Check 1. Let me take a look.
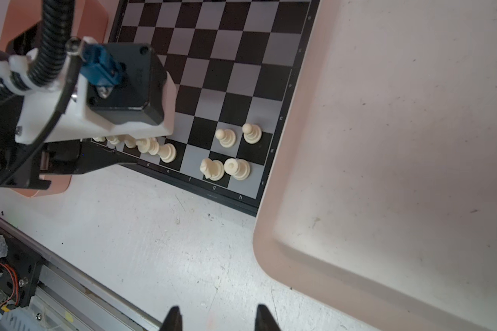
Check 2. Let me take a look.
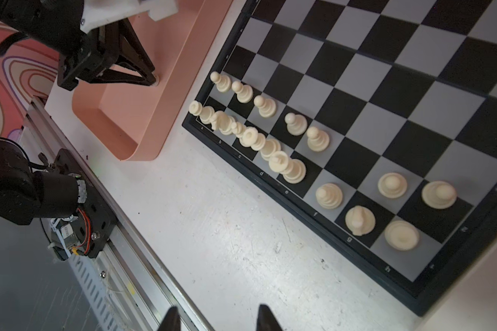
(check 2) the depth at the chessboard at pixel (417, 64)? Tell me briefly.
Roughly 17.4 centimeters.
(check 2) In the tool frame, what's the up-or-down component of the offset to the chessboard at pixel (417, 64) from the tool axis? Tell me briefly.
Estimate: 7.1 centimeters up.
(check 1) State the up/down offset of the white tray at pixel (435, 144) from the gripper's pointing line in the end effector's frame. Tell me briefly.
Looks like 2.1 centimeters up.
